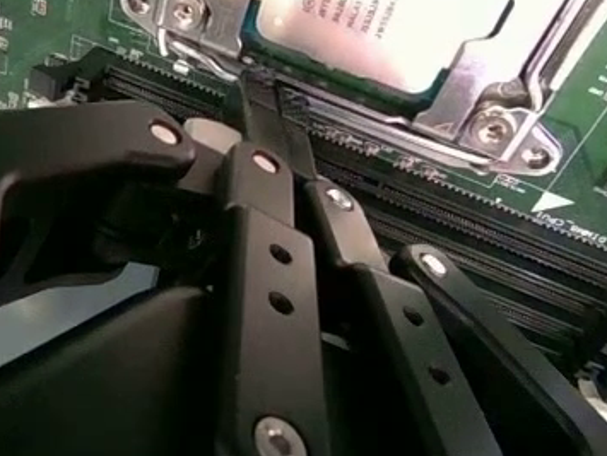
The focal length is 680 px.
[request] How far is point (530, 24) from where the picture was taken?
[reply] That's 13.0 cm.
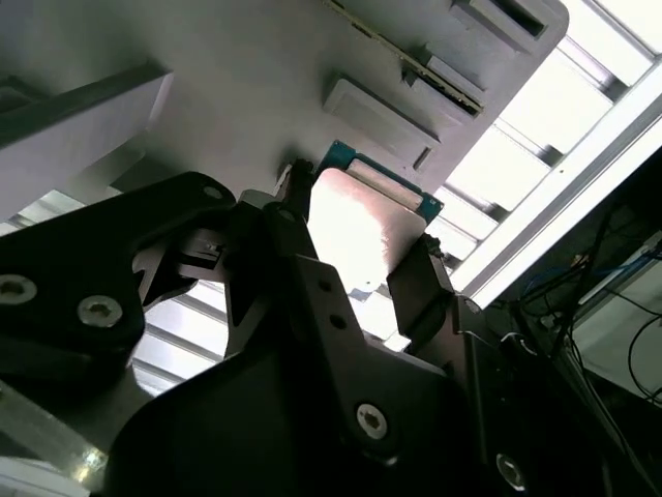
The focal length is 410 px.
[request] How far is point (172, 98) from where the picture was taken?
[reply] That's 19.9 cm.
